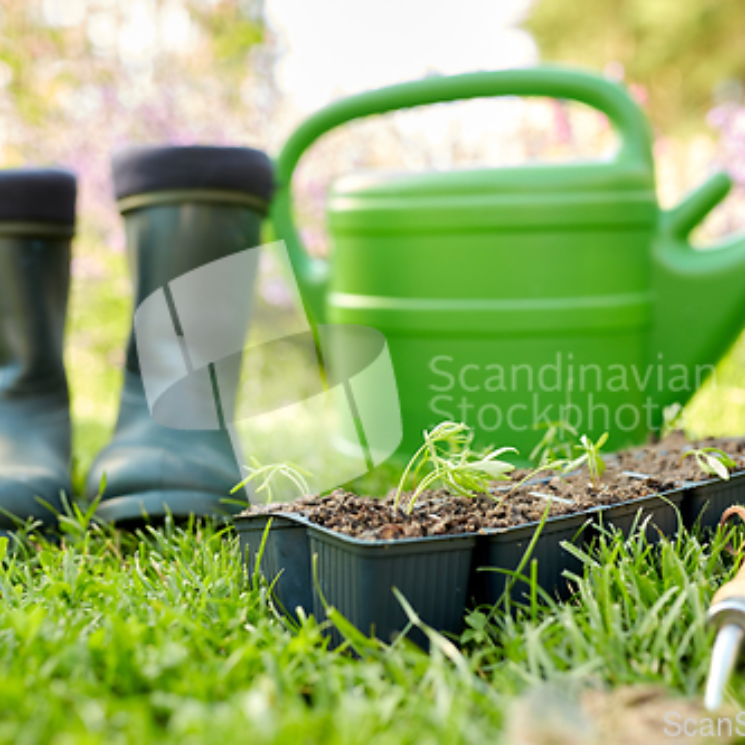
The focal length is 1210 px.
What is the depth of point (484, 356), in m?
0.919
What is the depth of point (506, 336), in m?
0.912
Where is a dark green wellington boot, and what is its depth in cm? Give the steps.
Location: (164, 251)
Edge pixels: (155, 520), (195, 148)
Apparent size = sqrt((195 - 155)^2 + (520 - 148)^2) = 374 px
Actual size ≈ 26.8 cm
Distance from the camera = focal length * actual size / apparent size = 1210 * 26.8 / 374 = 86.7 cm
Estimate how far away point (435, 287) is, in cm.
92.7
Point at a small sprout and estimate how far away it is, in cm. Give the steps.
Location: (453, 464)
Edge pixels: (401, 475), (515, 450)
Apparent size = sqrt((515 - 401)^2 + (475 - 450)^2) = 117 px
Actual size ≈ 6.6 cm
Distance from the camera = focal length * actual size / apparent size = 1210 * 6.6 / 117 = 68.3 cm
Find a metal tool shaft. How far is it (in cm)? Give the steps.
Location: (723, 663)
Edge pixels: (710, 710), (734, 625)
Apparent size = sqrt((734 - 710)^2 + (710 - 625)^2) = 88 px
Actual size ≈ 4.2 cm
Distance from the camera = focal length * actual size / apparent size = 1210 * 4.2 / 88 = 57.8 cm
